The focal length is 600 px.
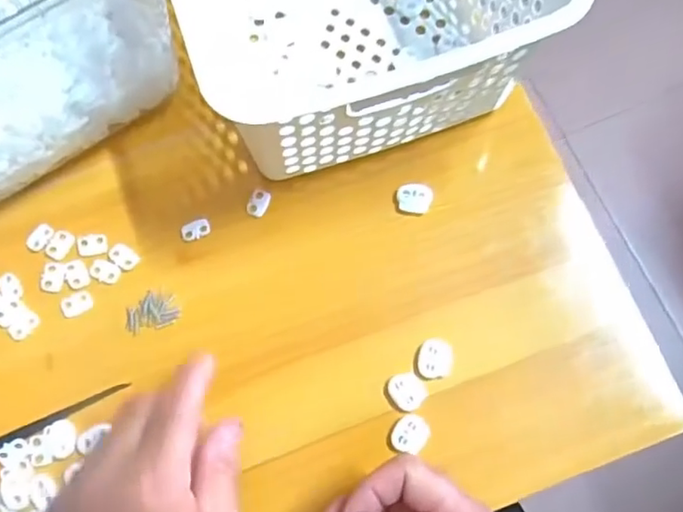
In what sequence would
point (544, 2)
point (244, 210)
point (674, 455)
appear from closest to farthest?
point (544, 2) < point (244, 210) < point (674, 455)

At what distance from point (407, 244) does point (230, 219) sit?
0.389 ft

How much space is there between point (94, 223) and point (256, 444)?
0.180 meters

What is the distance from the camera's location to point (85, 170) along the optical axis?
0.411 meters

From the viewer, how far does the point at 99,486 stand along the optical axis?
0.262 meters

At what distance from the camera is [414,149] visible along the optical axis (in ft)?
1.347

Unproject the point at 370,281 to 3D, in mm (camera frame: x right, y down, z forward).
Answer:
(19, 17, 398)

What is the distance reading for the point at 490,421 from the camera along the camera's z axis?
0.361m

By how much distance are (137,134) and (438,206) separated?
0.212 m

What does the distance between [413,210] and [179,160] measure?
0.533ft

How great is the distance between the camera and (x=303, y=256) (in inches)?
15.68

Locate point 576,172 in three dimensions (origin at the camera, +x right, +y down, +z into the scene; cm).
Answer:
(38.9, -13.8, 101.8)

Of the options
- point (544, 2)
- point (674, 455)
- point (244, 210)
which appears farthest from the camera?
point (674, 455)

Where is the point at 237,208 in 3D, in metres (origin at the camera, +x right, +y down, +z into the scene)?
(-0.069, -0.031, 0.404)

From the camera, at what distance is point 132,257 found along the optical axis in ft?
1.283

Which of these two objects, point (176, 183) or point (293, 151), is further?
point (176, 183)

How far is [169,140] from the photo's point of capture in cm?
42.0

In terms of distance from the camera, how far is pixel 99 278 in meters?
0.388

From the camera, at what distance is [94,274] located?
15.30 inches

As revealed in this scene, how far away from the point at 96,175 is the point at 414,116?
21.5 cm

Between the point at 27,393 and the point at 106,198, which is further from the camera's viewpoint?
the point at 106,198

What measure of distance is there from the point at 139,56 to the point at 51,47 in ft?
0.199
